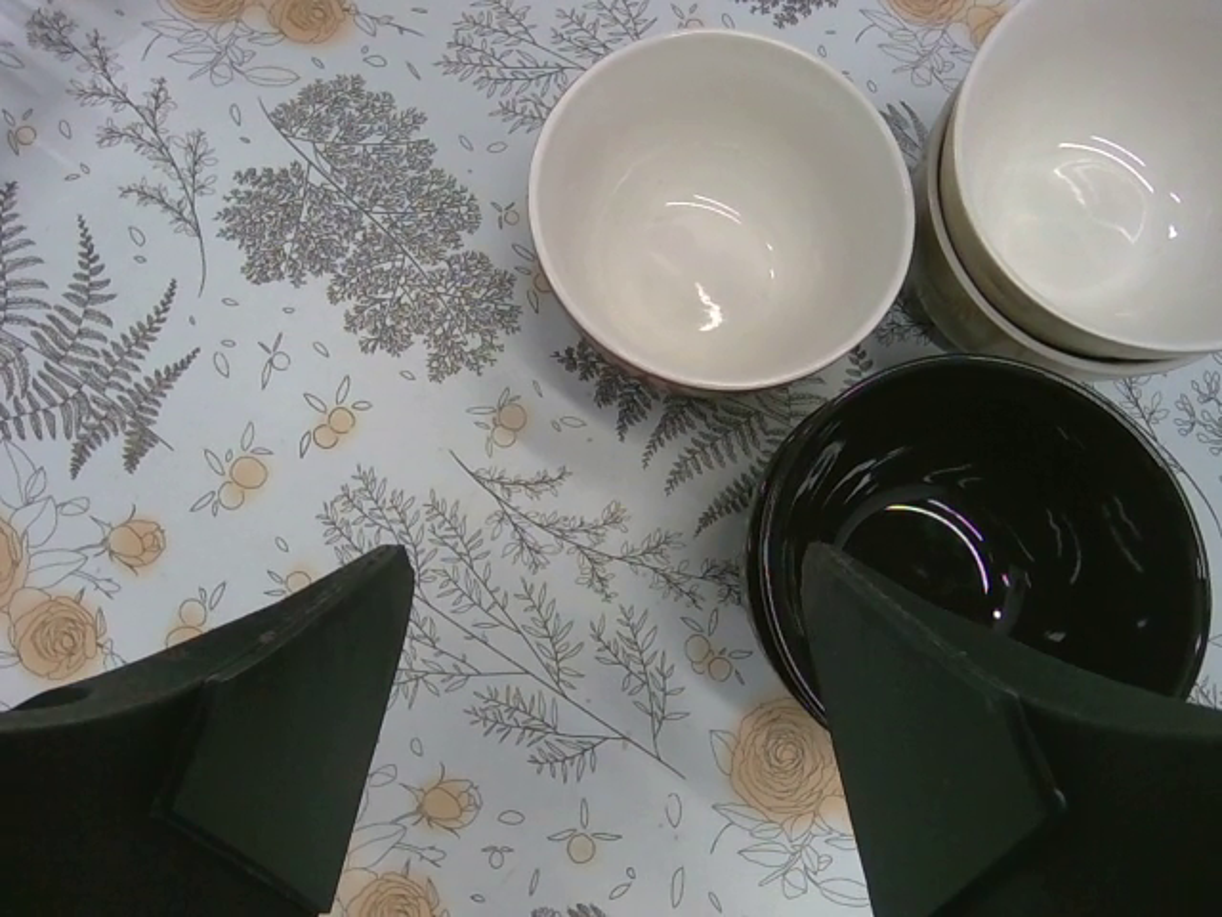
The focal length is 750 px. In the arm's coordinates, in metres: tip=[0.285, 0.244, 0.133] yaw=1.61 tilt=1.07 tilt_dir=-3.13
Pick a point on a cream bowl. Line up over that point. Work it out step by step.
Cream bowl: at (722, 191)
Where the gripper would land: (592, 586)
Offset right in the picture ≈ 0.048 m
Offset up in the picture ≈ 0.147 m
Picture right, in the arm's axes = (cos(yaw), sin(yaw)) = (cos(1.61), sin(1.61)) = (-0.039, 0.999)
Picture up, in the arm's axes = (-sin(yaw), cos(yaw)) = (-0.999, -0.039)
Move = offset right * picture right + offset up * picture up = 0.048 * (-0.039, 0.999) + 0.147 * (-0.999, -0.039) = (-0.149, 0.042) m
Target = tip + move = (0.285, 0.244) + (-0.149, 0.042) = (0.136, 0.286) m
Length of the move = sqrt((-0.149)^2 + 0.042^2) = 0.155 m
Lined up before moving (within 0.02 m)? 0.155 >= 0.02, so no
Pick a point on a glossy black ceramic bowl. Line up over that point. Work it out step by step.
Glossy black ceramic bowl: at (982, 478)
Where the gripper would land: (592, 586)
Offset right in the picture ≈ 0.117 m
Offset up in the picture ≈ 0.030 m
Picture right, in the arm's axes = (cos(yaw), sin(yaw)) = (cos(1.61), sin(1.61)) = (-0.039, 0.999)
Picture up, in the arm's axes = (-sin(yaw), cos(yaw)) = (-0.999, -0.039)
Move = offset right * picture right + offset up * picture up = 0.117 * (-0.039, 0.999) + 0.030 * (-0.999, -0.039) = (-0.035, 0.116) m
Target = tip + move = (0.285, 0.244) + (-0.035, 0.116) = (0.250, 0.360) m
Length of the move = sqrt((-0.035)^2 + 0.116^2) = 0.121 m
Lined up before moving (within 0.02 m)? 0.121 >= 0.02, so no
